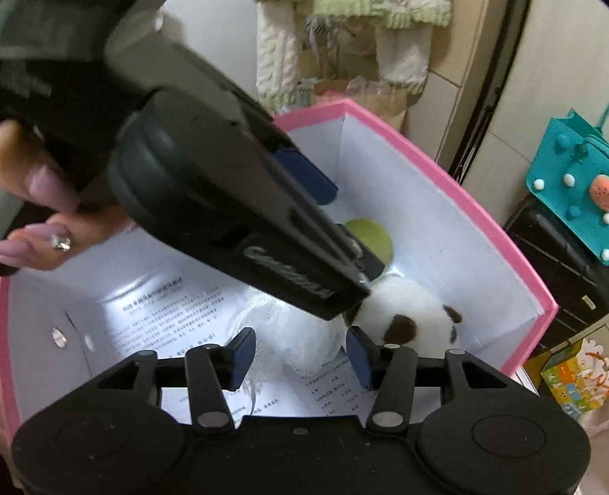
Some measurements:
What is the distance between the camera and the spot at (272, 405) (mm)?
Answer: 186 millimetres
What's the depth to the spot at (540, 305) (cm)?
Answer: 12.3 centimetres
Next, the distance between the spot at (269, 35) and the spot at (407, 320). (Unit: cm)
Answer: 77.6 centimetres
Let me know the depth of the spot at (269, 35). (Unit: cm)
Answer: 62.4 centimetres
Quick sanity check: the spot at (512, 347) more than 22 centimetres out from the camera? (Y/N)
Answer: N
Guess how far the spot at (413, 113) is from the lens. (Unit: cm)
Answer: 102.7 centimetres
